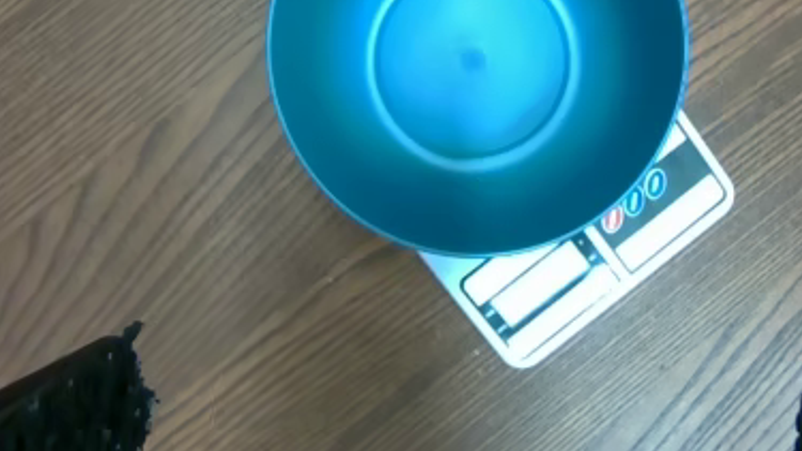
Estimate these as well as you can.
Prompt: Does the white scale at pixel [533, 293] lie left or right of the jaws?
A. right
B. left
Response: A

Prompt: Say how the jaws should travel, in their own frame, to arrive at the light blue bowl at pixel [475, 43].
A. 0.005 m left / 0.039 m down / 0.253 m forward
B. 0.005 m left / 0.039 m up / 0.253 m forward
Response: A

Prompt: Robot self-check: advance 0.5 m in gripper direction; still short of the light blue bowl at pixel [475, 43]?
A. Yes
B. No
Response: B

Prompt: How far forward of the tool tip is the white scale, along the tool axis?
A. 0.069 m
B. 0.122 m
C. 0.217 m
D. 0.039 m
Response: C

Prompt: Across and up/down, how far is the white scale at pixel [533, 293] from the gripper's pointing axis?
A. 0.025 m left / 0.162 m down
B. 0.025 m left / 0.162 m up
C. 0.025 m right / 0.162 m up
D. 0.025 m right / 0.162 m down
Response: D

